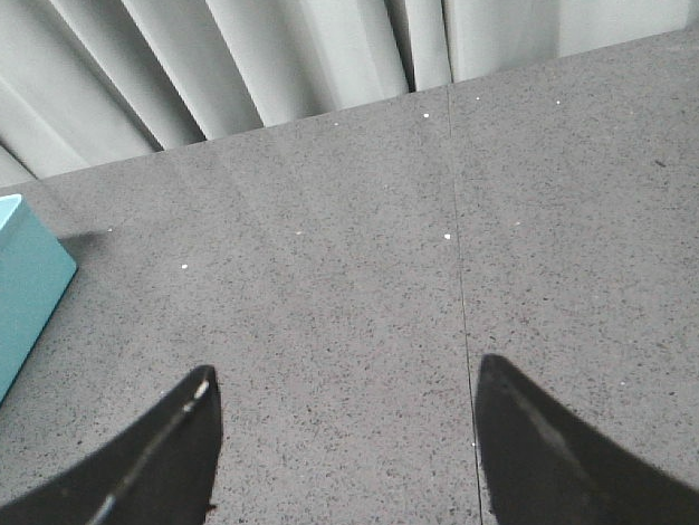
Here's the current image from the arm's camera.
**Question:** Estimate depth: the surface at x=65, y=121. Answer in cm. Format: JSON
**Answer:** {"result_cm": 70.5}

**Question:** What's the depth of the surface at x=276, y=175 in this frame in cm? Format: JSON
**Answer:** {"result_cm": 62.0}

**Question:** Tell me the distance from the camera to the surface at x=124, y=318. Answer in cm. Format: JSON
**Answer:** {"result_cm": 54.1}

**Question:** Taking the surface at x=634, y=391 as the closer one, how much farther is the surface at x=676, y=93 in cm? Format: JSON
**Answer:** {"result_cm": 15.7}

**Question:** Using depth, how far is the surface at x=327, y=401 from the surface at x=676, y=93 in cm? Format: JSON
**Answer:** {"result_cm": 41.9}

